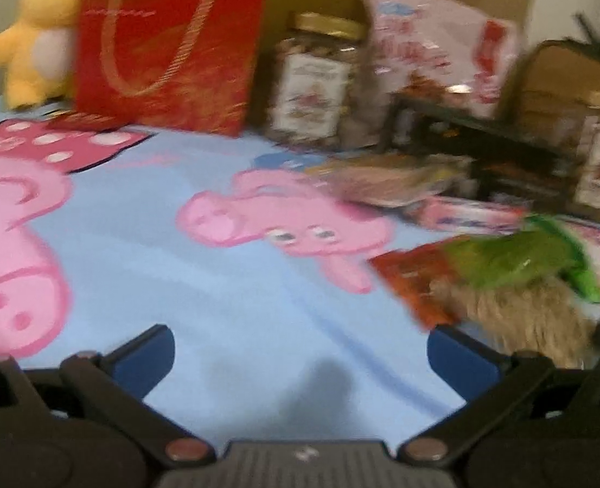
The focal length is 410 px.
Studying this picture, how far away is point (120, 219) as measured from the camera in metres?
0.240

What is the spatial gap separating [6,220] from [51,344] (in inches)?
4.51

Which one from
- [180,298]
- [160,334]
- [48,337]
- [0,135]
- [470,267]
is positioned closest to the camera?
[160,334]

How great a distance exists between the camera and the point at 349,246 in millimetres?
268

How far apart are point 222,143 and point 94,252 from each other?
0.227 meters

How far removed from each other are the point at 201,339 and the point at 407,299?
11.9 centimetres

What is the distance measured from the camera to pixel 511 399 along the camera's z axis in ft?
0.221

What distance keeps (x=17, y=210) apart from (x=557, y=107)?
26.89 inches

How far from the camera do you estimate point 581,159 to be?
1.359ft

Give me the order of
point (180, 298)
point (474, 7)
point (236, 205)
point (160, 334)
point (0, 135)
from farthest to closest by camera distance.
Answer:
point (474, 7) → point (0, 135) → point (236, 205) → point (180, 298) → point (160, 334)

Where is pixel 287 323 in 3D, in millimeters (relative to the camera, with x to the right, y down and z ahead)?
(-6, 39, 195)

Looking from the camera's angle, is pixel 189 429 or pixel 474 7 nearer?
pixel 189 429

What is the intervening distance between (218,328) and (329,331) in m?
0.053

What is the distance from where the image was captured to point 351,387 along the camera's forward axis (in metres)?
0.169

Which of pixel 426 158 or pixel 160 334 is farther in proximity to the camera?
pixel 426 158

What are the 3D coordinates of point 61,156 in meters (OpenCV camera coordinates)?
(-0.208, -0.075, 0.303)

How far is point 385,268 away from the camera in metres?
0.251

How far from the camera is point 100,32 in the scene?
0.355 metres

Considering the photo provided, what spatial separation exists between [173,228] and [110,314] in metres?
0.084

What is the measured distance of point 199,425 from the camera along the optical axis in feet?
0.456

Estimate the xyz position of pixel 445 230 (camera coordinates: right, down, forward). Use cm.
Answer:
(11.9, -1.0, 31.7)

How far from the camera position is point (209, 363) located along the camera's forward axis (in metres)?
0.165

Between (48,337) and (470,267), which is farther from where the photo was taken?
(470,267)
